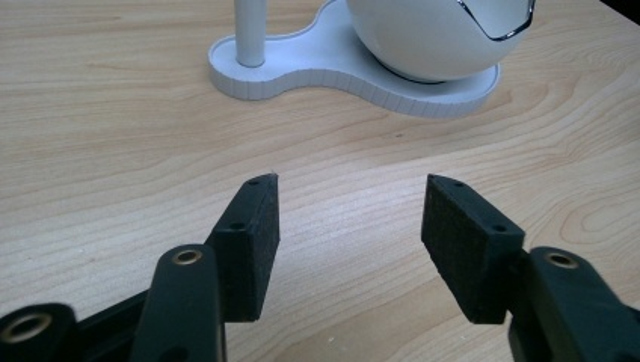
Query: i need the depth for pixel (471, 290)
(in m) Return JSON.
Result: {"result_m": 0.078}
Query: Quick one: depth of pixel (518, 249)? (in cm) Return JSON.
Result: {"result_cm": 7.3}
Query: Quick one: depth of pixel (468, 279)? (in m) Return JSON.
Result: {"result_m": 0.080}
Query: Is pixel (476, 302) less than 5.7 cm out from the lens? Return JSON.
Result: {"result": false}
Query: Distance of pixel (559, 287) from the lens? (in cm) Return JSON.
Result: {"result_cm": 5.9}
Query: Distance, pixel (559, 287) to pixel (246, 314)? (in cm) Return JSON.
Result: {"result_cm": 6.6}
